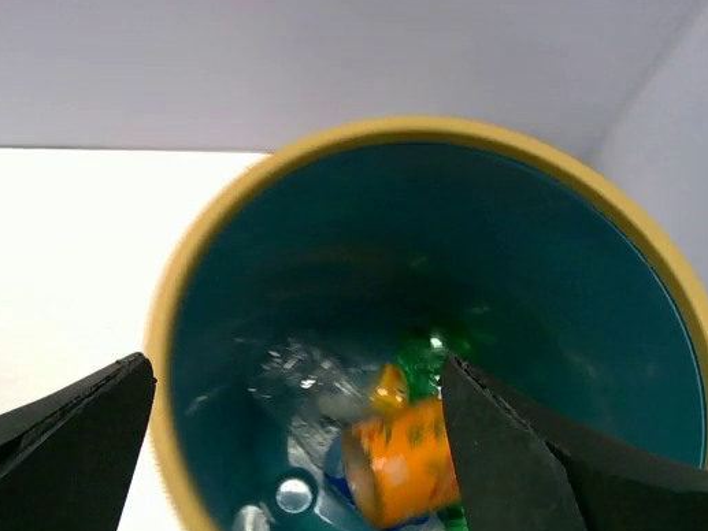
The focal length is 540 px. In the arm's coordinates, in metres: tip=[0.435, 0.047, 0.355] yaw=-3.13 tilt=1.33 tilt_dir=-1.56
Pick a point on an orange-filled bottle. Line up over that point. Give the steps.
Orange-filled bottle: pixel (396, 459)
Going straight down, the gripper lands at: (310, 495)
Offset right in the image ≈ 0.052 m
Offset up in the image ≈ 0.005 m
Image right, in the arm's axes = (cos(yaw), sin(yaw)) = (cos(-3.13), sin(-3.13)) = (-1.000, -0.012)
Image up, in the arm's axes = (-sin(yaw), cos(yaw)) = (0.012, -1.000)
Move = offset right × image right + offset up × image up = 0.052 × (-1.000, -0.012) + 0.005 × (0.012, -1.000) = (-0.052, -0.006) m
Goal = tip + move = (0.435, 0.047) + (-0.052, -0.006) = (0.383, 0.041) m
Length of the move = √((-0.052)² + (-0.006)²) = 0.052 m
Lined up before the move (within 0.02 m)? 0.052 ≥ 0.02, so no
